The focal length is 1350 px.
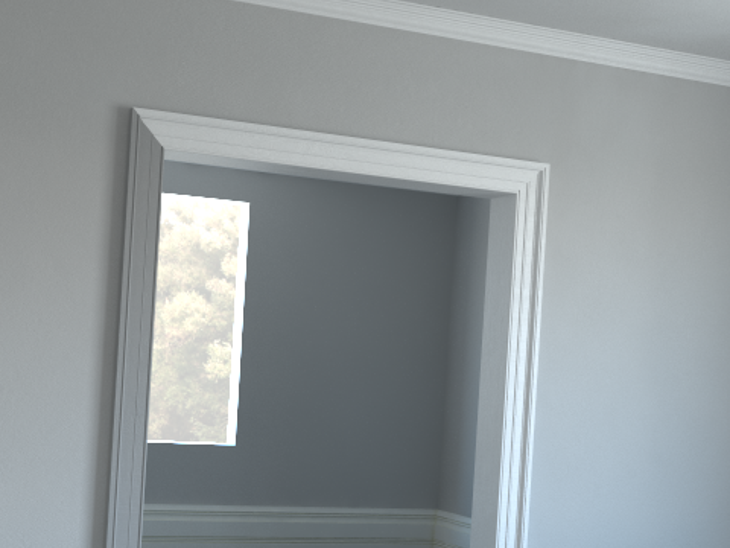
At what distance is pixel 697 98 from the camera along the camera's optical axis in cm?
590

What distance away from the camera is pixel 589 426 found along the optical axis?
562 centimetres

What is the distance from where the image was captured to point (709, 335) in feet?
19.2

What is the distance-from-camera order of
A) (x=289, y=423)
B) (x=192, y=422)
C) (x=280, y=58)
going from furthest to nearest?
(x=192, y=422) > (x=289, y=423) > (x=280, y=58)

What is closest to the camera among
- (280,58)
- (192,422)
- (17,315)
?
(17,315)

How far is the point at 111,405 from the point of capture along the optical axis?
488cm

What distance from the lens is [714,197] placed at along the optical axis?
19.4 ft

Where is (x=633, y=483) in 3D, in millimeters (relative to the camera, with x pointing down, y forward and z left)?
(893, 5688, -1147)

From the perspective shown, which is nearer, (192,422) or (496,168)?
(496,168)

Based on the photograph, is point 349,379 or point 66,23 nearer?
point 66,23

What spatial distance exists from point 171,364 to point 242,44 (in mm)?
6637

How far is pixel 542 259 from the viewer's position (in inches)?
217

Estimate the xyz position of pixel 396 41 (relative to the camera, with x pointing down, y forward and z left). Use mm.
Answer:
(-903, 5368, -123)

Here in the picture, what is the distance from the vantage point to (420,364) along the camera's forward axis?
32.0 feet

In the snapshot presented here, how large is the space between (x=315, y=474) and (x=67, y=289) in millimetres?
4820

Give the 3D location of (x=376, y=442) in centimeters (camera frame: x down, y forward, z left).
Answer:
(120, 960, -8)

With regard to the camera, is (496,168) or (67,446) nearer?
(67,446)

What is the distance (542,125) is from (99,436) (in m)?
2.20

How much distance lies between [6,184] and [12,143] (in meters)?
0.15

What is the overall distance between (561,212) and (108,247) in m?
1.89

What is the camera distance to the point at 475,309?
9.48 meters

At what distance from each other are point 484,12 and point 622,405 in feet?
5.65

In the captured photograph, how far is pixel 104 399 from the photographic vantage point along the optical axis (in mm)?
4866
